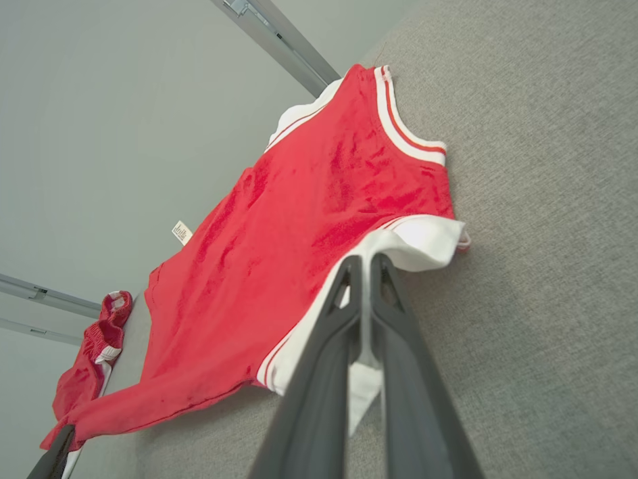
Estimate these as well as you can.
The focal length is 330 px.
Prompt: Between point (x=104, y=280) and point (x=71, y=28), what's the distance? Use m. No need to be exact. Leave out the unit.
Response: 0.66

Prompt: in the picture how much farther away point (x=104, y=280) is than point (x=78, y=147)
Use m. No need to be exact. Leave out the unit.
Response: 0.27

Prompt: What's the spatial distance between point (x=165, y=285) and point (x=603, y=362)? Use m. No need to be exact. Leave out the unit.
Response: 0.44

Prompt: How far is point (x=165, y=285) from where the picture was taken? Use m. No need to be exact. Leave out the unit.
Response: 0.44

